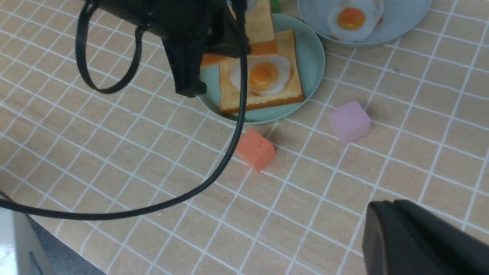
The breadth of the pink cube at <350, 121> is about 4.4 centimeters.
